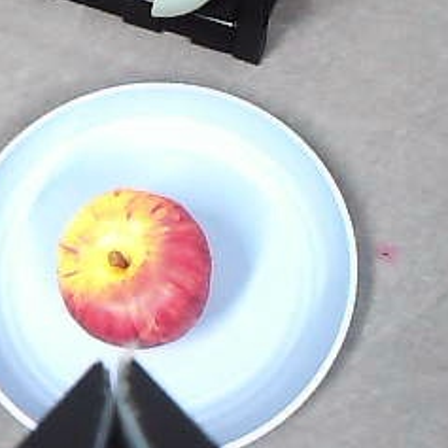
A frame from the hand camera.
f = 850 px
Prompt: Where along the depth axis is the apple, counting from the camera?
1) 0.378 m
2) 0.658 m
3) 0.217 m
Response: 1) 0.378 m

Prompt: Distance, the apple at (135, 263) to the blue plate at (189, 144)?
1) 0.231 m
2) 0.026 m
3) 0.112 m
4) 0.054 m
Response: 3) 0.112 m

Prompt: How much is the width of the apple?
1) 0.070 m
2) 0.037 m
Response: 1) 0.070 m

